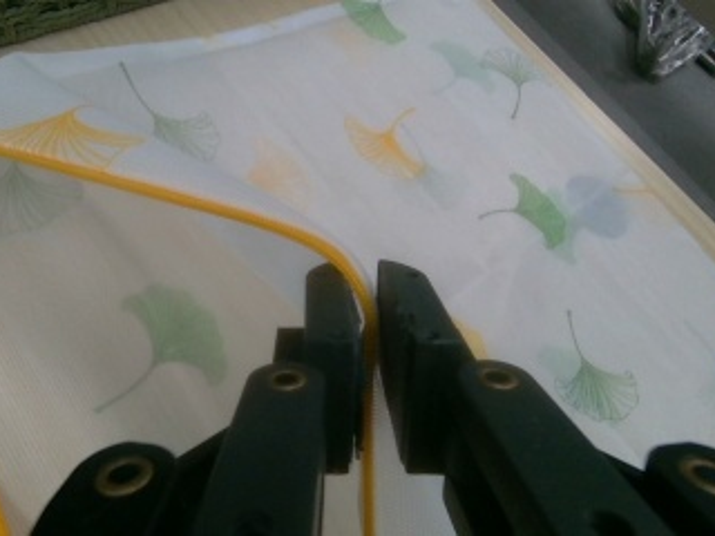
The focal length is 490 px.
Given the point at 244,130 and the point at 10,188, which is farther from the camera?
the point at 244,130

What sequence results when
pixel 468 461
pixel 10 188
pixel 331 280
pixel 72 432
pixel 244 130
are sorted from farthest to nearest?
1. pixel 244 130
2. pixel 10 188
3. pixel 72 432
4. pixel 331 280
5. pixel 468 461

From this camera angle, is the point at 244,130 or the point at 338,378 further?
the point at 244,130

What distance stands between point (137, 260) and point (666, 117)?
193.8 cm

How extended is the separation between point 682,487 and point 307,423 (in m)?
0.042

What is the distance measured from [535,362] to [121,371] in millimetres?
206

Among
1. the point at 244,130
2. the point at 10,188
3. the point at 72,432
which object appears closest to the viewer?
the point at 72,432

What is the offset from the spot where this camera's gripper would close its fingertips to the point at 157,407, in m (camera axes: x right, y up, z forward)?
(-0.083, -0.052, 0.083)

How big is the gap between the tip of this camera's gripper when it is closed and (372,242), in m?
0.153

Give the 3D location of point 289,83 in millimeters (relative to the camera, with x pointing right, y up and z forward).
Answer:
(-42, 112, 293)

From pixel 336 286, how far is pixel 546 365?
20.7 cm

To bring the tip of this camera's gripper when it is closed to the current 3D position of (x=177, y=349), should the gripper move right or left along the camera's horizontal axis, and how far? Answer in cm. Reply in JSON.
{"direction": "left", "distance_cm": 7.9}

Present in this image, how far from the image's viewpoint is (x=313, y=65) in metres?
0.305

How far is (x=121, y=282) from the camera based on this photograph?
21.1 centimetres

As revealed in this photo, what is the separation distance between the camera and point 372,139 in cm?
29.5

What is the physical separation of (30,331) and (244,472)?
18.6 cm

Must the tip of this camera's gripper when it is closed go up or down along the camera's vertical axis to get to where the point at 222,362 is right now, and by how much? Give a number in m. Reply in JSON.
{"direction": "down", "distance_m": 0.036}

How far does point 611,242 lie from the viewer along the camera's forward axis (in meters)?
0.325

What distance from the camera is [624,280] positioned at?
1.033 feet

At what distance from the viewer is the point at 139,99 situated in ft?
0.833

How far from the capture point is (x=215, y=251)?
232 mm

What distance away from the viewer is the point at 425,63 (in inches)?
13.38

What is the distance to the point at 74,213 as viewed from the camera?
0.217 m

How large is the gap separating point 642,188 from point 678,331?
0.347 feet

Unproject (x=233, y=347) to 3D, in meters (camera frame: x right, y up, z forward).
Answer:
(-0.057, -0.036, 0.217)

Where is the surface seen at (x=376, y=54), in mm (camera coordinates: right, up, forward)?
(12, 144, 328)
